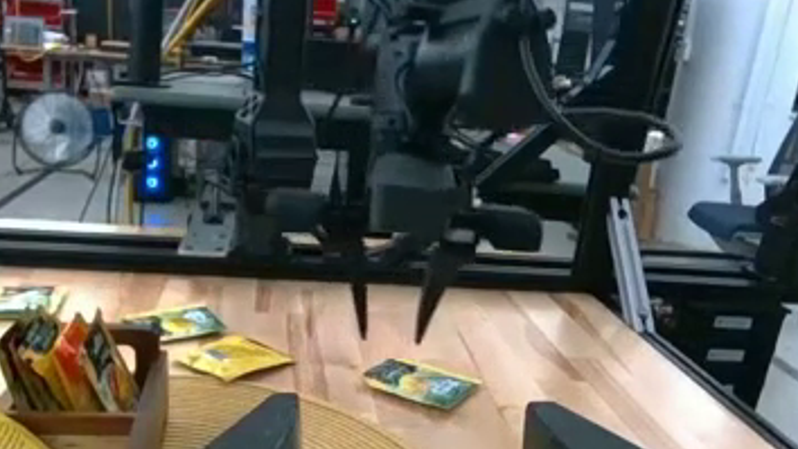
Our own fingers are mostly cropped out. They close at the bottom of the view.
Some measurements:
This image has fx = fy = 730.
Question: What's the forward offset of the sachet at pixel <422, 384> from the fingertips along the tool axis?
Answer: 0.385 m

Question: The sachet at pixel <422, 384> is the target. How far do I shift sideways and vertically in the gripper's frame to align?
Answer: right 0.037 m; down 0.183 m

